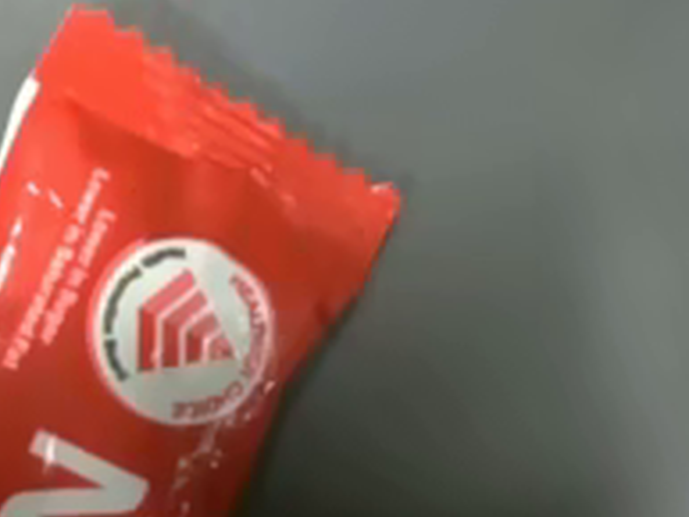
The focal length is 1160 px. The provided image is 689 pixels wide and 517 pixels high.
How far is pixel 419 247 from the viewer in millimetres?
108

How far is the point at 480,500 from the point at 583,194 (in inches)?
1.16

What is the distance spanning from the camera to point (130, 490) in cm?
9.2

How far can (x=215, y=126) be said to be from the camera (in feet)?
0.32

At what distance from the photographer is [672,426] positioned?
117 mm

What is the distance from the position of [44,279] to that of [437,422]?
3.9 centimetres

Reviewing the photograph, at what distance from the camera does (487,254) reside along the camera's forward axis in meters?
0.11

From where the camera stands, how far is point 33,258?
0.297 ft

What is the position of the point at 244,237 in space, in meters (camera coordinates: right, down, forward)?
(-0.008, -0.002, 0.096)

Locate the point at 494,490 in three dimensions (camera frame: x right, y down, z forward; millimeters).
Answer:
(13, 21, 110)

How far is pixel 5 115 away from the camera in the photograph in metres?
0.10

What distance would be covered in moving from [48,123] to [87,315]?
0.053 feet

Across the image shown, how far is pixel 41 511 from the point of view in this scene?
3.52 inches

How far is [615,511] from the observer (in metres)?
0.12

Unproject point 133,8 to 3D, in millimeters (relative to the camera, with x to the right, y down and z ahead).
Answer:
(-18, -22, 100)
